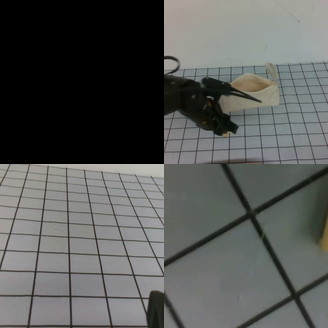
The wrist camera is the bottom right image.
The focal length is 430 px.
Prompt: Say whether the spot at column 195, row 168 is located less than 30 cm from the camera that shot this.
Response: Yes

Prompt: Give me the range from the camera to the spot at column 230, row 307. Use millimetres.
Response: 210 mm

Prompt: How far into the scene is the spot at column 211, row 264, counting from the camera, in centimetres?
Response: 20.9 cm

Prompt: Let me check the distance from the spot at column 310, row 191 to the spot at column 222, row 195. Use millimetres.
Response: 42 mm

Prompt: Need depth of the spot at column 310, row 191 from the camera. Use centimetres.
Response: 20.5 cm

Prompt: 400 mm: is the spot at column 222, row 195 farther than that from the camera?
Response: No

